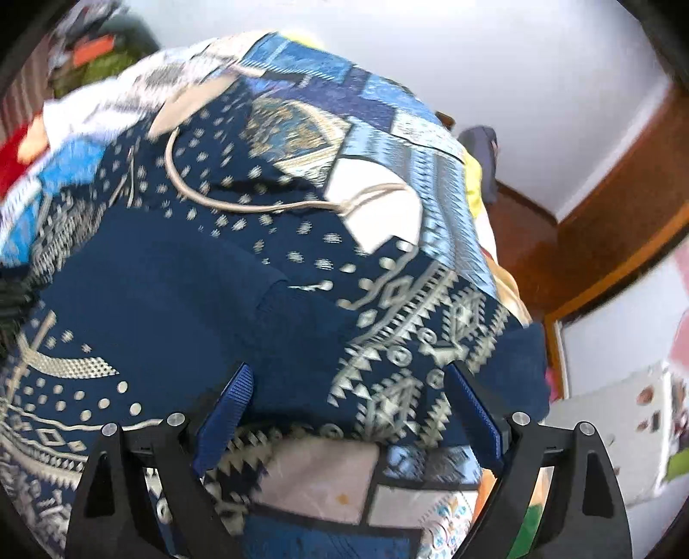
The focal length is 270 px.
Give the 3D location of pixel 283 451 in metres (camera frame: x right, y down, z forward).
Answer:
(-0.034, 0.087, 0.121)

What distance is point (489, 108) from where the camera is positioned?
1065 mm

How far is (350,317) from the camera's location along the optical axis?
6.77 inches

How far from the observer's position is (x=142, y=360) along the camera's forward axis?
0.122 m

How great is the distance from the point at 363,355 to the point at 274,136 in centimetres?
24.7

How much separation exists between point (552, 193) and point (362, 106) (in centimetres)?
191.2

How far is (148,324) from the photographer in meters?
0.133

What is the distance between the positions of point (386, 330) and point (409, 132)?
0.353 meters

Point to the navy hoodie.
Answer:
[194, 293]

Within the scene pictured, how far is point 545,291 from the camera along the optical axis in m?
1.228

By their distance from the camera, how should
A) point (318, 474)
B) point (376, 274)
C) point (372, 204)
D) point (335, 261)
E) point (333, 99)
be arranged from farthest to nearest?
1. point (333, 99)
2. point (372, 204)
3. point (335, 261)
4. point (376, 274)
5. point (318, 474)

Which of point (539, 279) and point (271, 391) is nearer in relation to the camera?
point (271, 391)

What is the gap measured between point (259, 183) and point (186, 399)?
0.177 meters

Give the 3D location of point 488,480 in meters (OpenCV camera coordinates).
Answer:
(0.106, 0.143, 0.138)

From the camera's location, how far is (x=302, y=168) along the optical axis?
24.6cm

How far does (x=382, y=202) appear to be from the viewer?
233 mm

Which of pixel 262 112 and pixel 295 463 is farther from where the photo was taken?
pixel 262 112

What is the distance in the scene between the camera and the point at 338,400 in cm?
13.6
